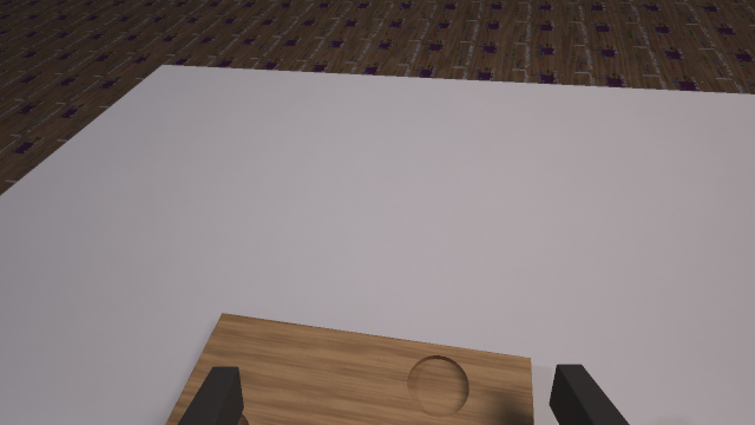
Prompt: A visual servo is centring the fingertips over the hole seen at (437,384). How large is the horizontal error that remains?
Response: 0.02 metres

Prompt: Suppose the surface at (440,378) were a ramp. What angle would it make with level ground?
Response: 0 degrees

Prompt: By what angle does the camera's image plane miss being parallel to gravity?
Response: 46 degrees

